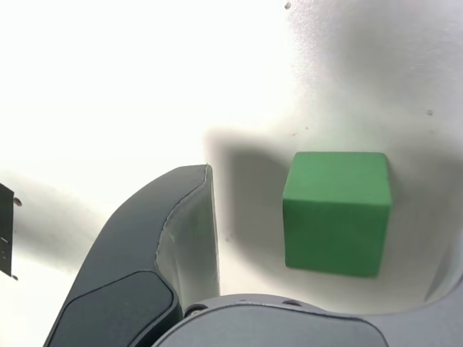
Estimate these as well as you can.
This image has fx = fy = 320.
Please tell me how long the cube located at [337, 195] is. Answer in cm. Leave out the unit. 5.5
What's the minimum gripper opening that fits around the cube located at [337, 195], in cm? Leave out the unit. 3.9
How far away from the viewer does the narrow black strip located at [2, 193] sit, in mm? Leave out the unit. 271
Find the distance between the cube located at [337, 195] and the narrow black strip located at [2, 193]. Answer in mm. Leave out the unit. 268
